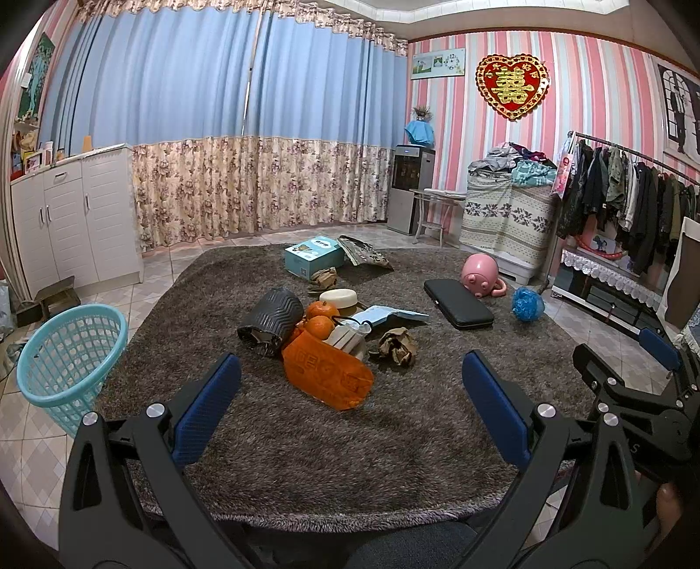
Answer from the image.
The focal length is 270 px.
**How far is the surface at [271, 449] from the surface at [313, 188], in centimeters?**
Estimated: 272.8cm.

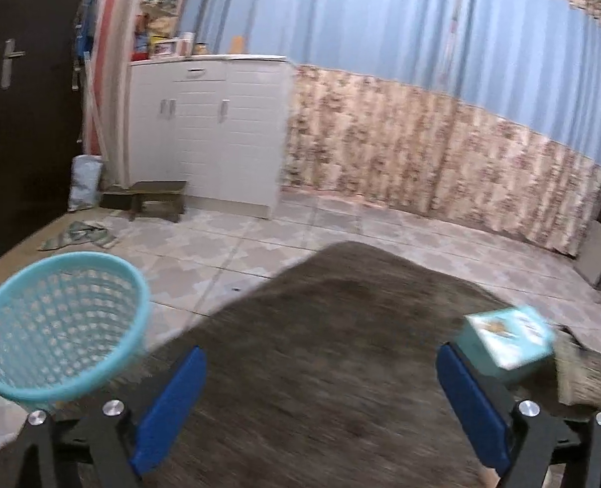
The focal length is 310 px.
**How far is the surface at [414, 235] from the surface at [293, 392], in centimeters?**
Estimated: 183.1cm.

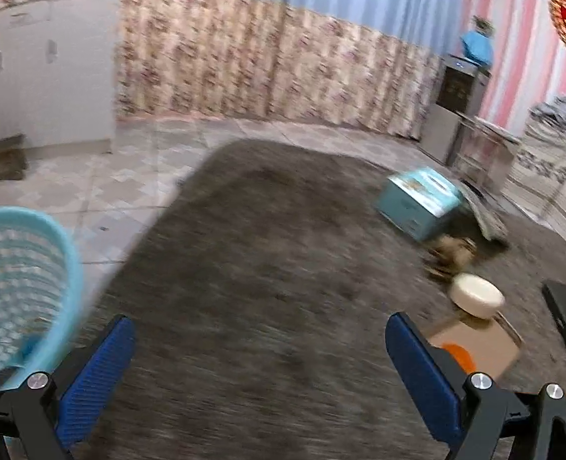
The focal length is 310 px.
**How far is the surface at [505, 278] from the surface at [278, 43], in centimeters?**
Estimated: 219.1cm.

